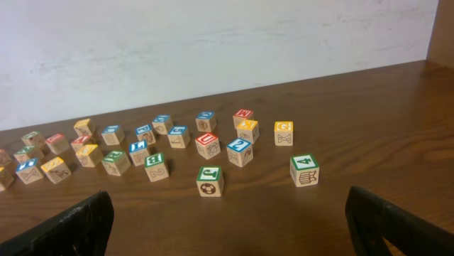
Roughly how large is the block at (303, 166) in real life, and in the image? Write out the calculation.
Real span: about 4.2 cm
Edges: (302, 155), (307, 185)
Span in the image = sqrt((307 - 302)^2 + (185 - 155)^2) = 30 px
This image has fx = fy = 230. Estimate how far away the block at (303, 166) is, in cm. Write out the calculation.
Distance from the camera = focal length * real span / span in the image = 230 * 4.2 / 30 = 32.2 cm
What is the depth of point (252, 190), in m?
0.319
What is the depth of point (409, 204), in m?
0.265
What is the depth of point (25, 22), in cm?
51.3
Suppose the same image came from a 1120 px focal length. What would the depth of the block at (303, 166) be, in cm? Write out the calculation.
Distance from the camera = focal length * real span / span in the image = 1120 * 4.2 / 30 = 156.8 cm
